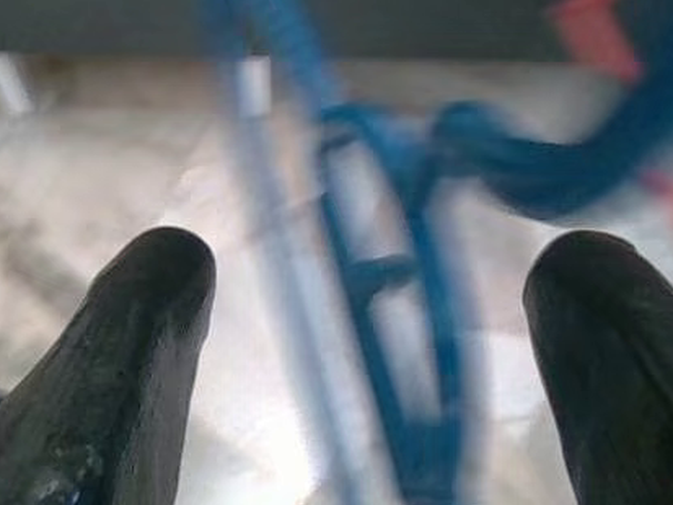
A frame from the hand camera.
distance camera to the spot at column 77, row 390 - 64 millimeters
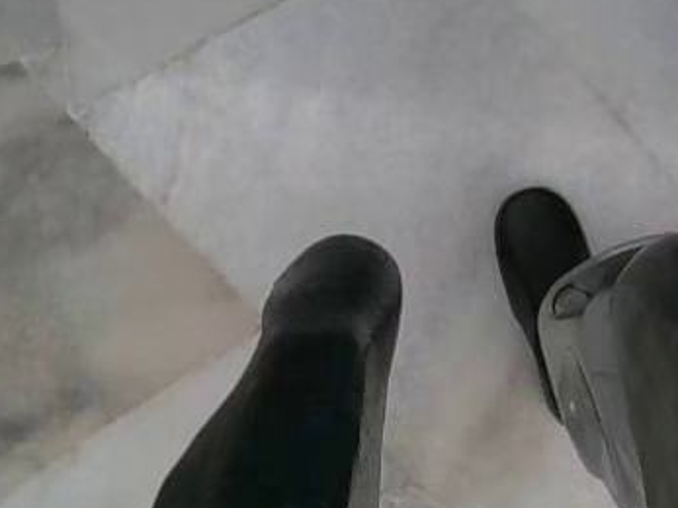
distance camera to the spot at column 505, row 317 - 607 millimeters
